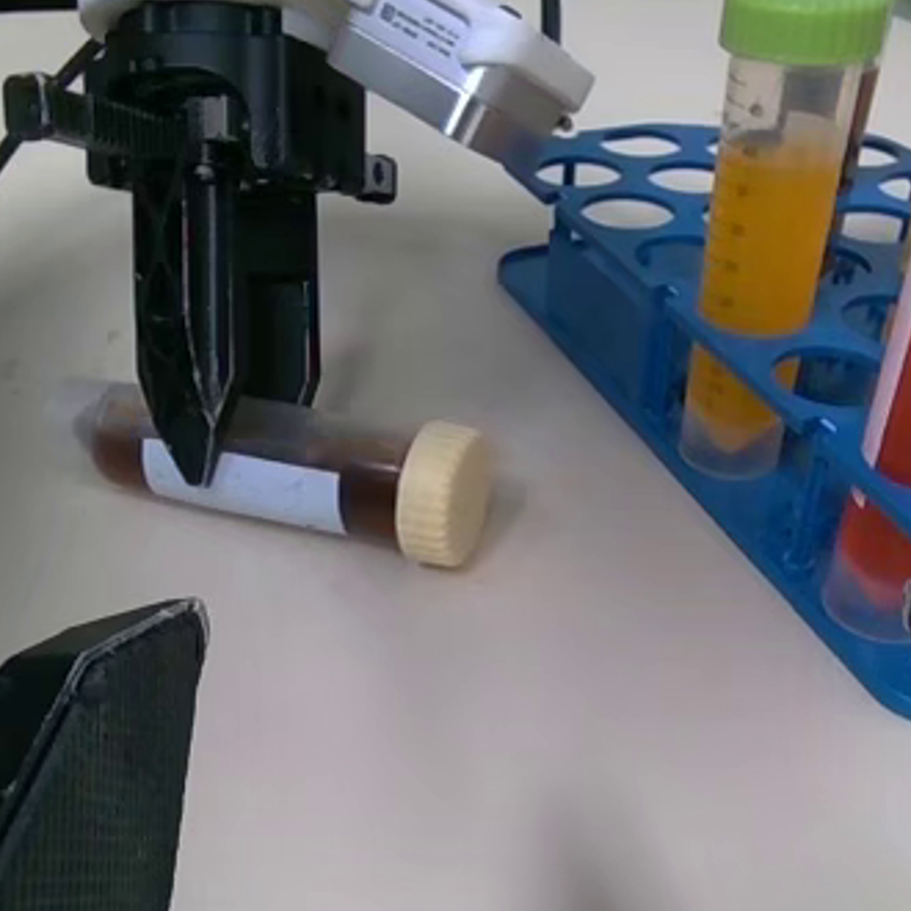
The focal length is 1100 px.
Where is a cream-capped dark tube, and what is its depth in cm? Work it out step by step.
Pixel: (313, 470)
Edges: (96, 407), (487, 506)
Span in pixels = √((487 - 96)² + (506 - 407)²) = 403 px
Physical span ≈ 10.3 cm
Distance = focal length × physical span / span in pixels = 1100 × 10.3 / 403 = 28.1 cm
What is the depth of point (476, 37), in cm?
21.8
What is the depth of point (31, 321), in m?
0.365
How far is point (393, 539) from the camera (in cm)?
26.0
